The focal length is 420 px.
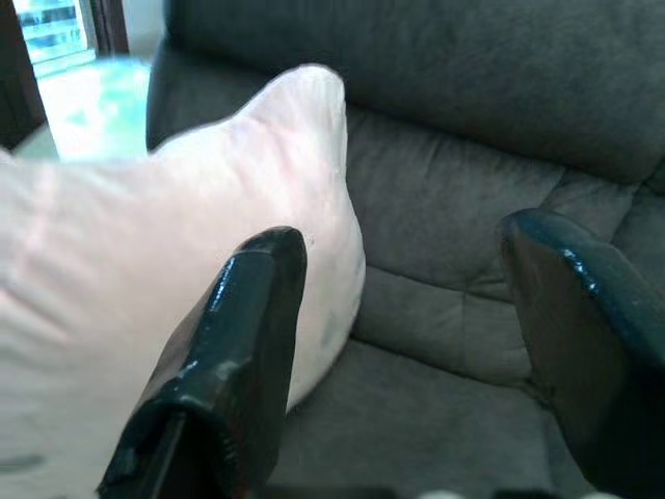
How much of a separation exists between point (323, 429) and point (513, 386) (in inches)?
11.49

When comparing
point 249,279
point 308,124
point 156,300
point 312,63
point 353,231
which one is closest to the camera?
point 249,279

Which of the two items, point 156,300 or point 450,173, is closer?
point 156,300

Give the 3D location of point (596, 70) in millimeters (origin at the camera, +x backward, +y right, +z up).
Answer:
(-431, 271, 176)

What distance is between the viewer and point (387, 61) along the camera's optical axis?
473 mm

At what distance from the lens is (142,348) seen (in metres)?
0.261

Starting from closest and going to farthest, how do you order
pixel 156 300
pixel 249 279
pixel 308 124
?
pixel 249 279
pixel 156 300
pixel 308 124

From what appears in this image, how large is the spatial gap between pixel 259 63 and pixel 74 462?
0.452 m

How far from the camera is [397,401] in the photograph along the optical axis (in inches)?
21.01

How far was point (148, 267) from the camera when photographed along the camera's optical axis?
0.264 m

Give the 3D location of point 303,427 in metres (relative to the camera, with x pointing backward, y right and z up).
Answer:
(-0.484, -0.033, -0.214)

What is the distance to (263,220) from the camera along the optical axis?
32.2 centimetres

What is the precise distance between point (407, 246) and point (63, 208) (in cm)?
39.4

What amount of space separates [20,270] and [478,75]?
1.456 feet

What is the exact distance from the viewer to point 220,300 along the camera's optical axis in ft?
0.214

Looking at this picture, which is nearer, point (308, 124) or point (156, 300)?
point (156, 300)

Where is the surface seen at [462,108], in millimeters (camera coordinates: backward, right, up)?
(-483, 149, 152)

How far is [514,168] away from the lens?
51.3cm

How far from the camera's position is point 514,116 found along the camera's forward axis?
472 millimetres

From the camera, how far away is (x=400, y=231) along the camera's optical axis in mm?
542

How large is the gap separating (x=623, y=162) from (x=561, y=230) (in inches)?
19.95

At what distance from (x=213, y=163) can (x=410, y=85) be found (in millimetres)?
270

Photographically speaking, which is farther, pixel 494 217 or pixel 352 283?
pixel 494 217
